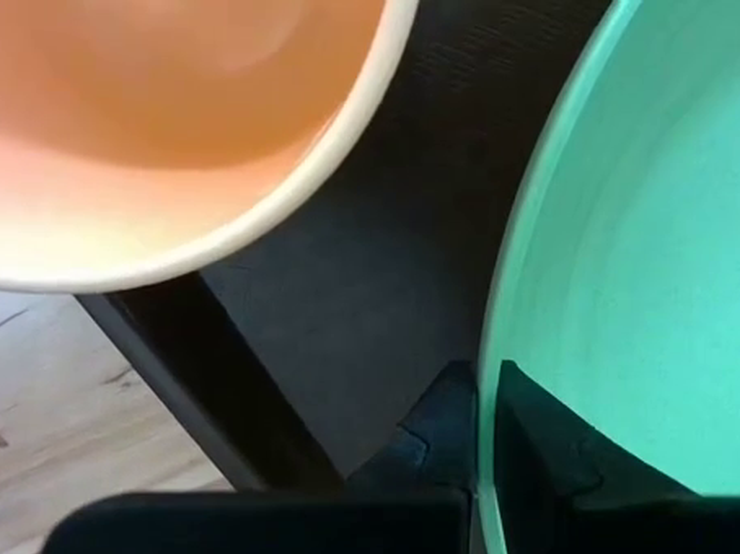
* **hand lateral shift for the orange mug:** left: 8.3 centimeters
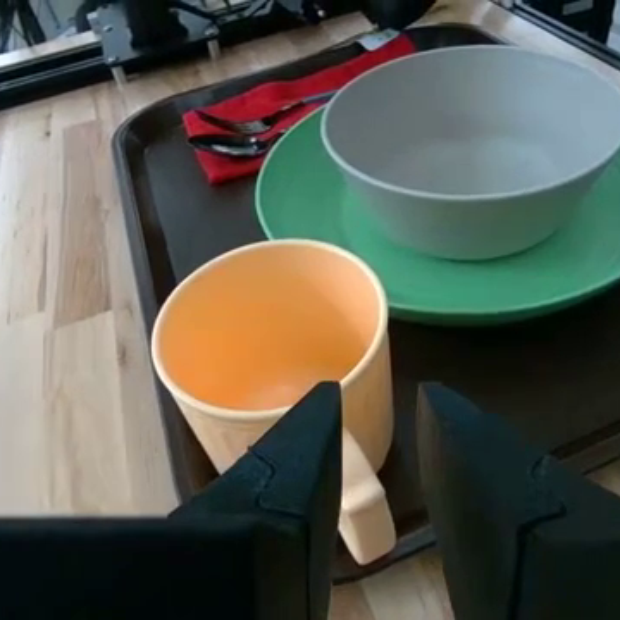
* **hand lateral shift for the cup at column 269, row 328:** left: 4.1 centimeters
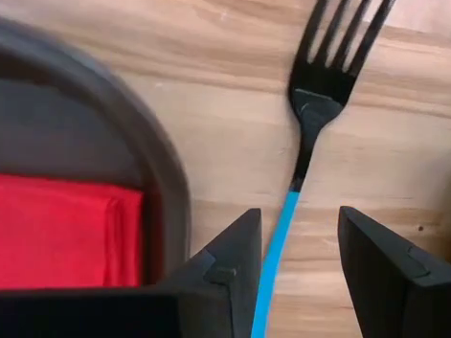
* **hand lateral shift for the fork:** right: 1.0 centimeters
